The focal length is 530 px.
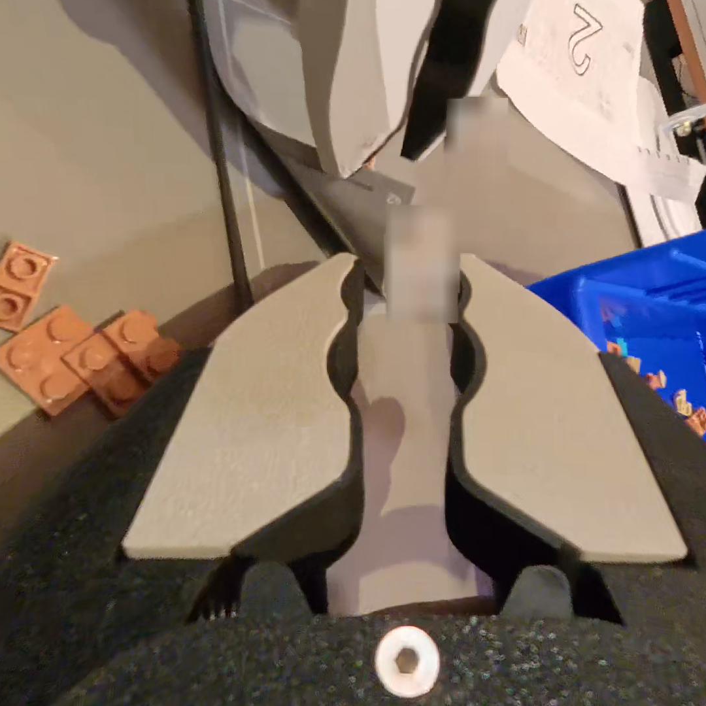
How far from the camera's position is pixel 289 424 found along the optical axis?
0.082 meters

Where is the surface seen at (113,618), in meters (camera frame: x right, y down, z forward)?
(-0.025, 0.027, 0.063)

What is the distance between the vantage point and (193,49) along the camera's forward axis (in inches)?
5.53

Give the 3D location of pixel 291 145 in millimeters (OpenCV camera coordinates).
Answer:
(-15, -58, 140)

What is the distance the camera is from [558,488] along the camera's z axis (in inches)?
2.78

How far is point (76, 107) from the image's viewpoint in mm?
120

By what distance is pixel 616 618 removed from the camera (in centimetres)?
5.8

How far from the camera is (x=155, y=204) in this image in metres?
0.129

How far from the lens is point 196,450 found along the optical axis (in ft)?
0.261

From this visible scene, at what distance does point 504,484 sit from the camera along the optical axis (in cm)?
7.2

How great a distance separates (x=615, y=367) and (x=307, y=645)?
0.214 feet

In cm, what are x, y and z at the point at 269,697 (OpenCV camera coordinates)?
(-0.7, 3.0, 5.2)

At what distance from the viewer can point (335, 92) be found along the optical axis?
10.4 cm
